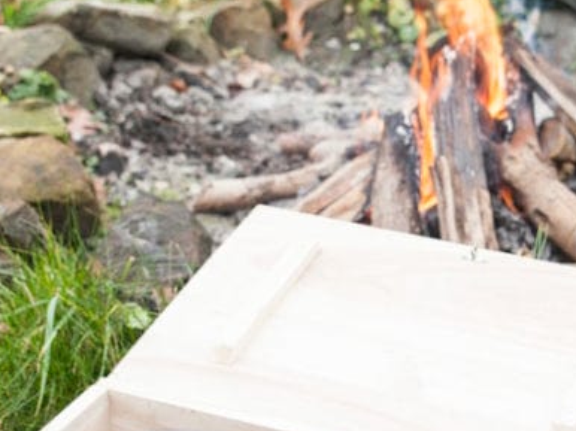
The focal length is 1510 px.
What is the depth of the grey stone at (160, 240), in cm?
359.2
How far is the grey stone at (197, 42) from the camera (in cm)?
486.7
